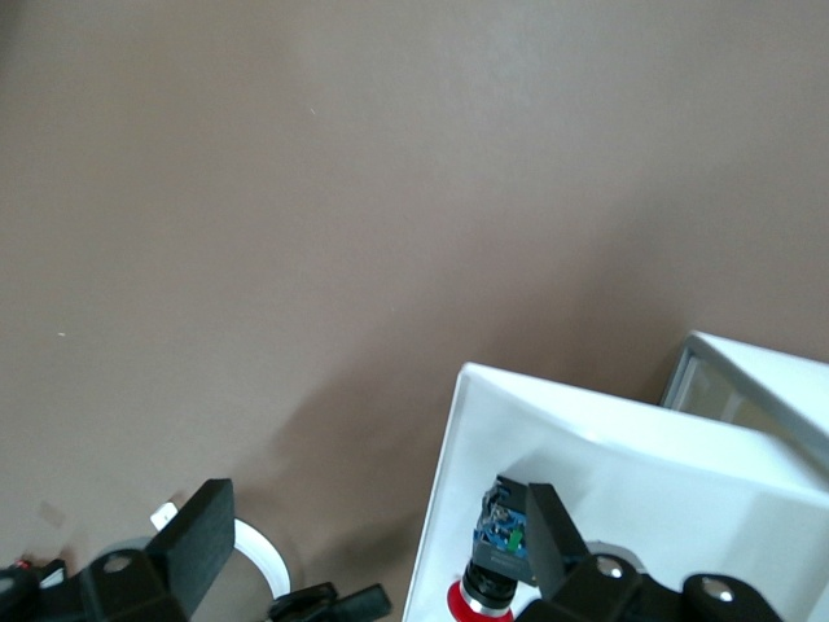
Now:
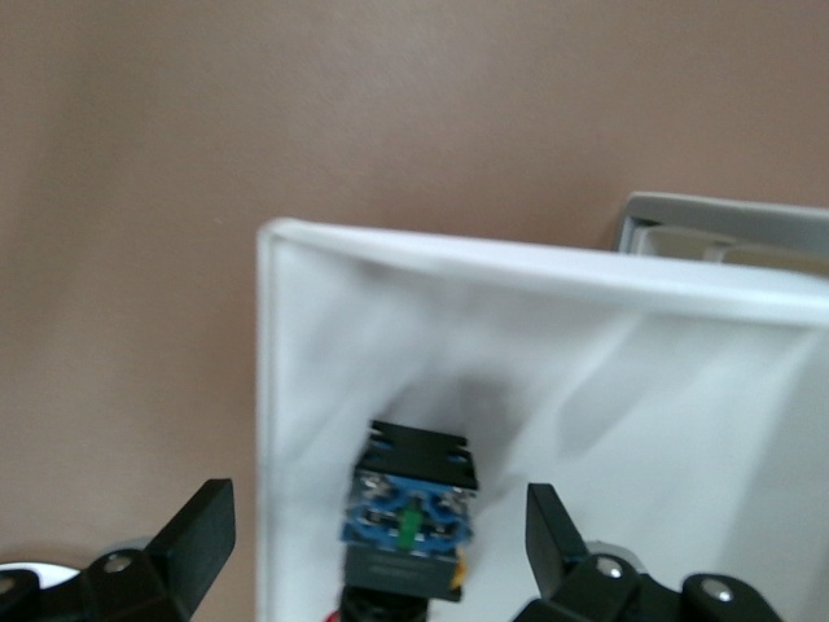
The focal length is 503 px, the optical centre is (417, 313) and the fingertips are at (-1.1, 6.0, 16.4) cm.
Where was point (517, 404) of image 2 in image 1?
[588, 483]
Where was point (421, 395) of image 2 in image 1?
[528, 466]
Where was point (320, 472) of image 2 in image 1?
[469, 500]
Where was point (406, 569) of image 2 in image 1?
[510, 562]
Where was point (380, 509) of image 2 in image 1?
[500, 527]
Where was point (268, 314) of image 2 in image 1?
[459, 414]
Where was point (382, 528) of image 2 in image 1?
[500, 537]
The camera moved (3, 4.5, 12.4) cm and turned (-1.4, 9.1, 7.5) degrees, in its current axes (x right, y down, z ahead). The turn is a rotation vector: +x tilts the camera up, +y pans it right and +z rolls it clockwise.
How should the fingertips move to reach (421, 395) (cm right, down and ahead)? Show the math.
In image 1: (528, 466)
Lens distortion: small
Without the rotation = (528, 466) rotated by (1.4, -9.1, -7.5) degrees = (464, 439)
Disparity in y = 439 - 395 = 44 px
Pixels from centre = 439 - 313 = 126 px
Depth = (focal length · move down - pixels from centre · move ahead) / disparity = (503 · 4.5 - 126 · 12.4) / 44 = (2263.5 - 1562.4) / 44 = 701.1 / 44 = 15.9 cm
Right of the camera = (x - centre x) · depth / focal length = (421 - 417) · 15.9 / 503 = 0.1 cm
Down from the camera = (y - centre y) · depth / focal length = (395 - 313) · 15.9 / 503 = 2.6 cm
Offset = (right, down, depth) - fingertips = (0.1, 2.6, 15.9) - (-1.1, 6.0, 16.4) = (1.2, -3.4, -0.5) cm
Would closing now pinch that exact spot? no
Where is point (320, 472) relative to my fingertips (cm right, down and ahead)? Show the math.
In image 1: (469, 500)
Lens distortion: small
Without the rotation = (469, 500) rotated by (1.4, -9.1, -7.5) degrees = (412, 482)
Disparity in x = 412 - 320 = 92 px
Pixels from centre = 412 - 417 = -5 px
Depth = (focal length · move right - pixels from centre · move ahead) / disparity = (503 · 3 - (-5) · 12.4) / 92 = (1509 - (-62)) / 92 = 1571 / 92 = 17.1 cm
Right of the camera = (x - centre x) · depth / focal length = (320 - 417) · 17.1 / 503 = -3.3 cm
Down from the camera = (y - centre y) · depth / focal length = (472 - 313) · 17.1 / 503 = 5.4 cm
Offset = (right, down, depth) - fingertips = (-3.3, 5.4, 17.1) - (-1.1, 6.0, 16.4) = (-2.2, -0.6, 0.7) cm
Would closing now pinch that exact spot? maybe
